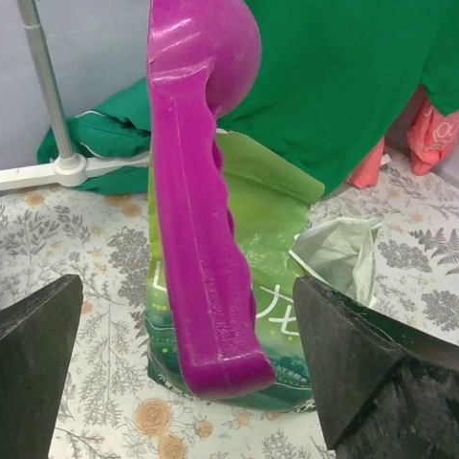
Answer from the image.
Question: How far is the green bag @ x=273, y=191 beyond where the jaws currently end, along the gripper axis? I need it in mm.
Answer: 134

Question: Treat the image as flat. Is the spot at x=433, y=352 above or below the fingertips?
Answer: below

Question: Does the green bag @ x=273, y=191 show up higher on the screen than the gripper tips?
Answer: yes

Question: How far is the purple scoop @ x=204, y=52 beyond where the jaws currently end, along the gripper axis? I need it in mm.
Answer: 71

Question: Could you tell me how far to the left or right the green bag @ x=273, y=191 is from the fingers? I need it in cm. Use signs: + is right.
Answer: +6.2

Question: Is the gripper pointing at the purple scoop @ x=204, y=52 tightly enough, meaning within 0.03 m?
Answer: no

